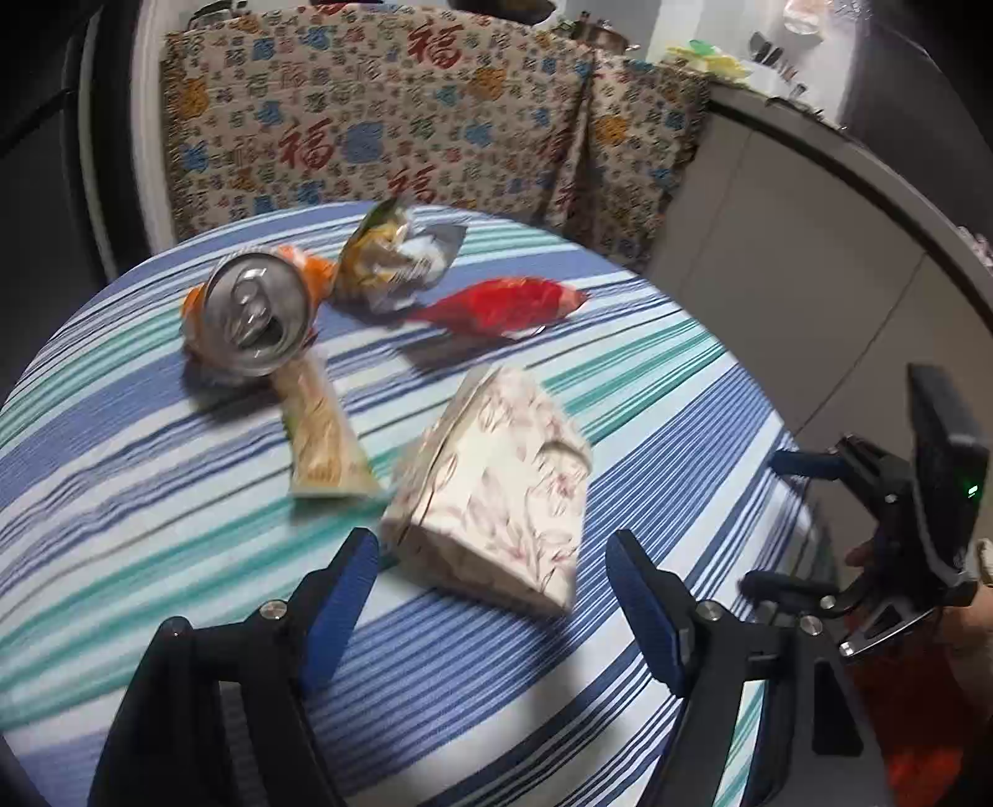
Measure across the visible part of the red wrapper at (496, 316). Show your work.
True size ≈ 3.8 cm
Endpoints: (496, 277), (496, 338)
Apparent size = 338 - 277 = 61 px
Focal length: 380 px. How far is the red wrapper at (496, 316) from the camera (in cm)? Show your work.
Depth = focal length * true size / apparent size = 380 * 3.8 / 61 = 23.7 cm
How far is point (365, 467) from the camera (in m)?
0.157
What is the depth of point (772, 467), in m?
0.211
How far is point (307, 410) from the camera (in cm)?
16.1
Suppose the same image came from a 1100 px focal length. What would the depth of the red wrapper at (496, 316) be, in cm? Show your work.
Depth = focal length * true size / apparent size = 1100 * 3.8 / 61 = 68.5 cm
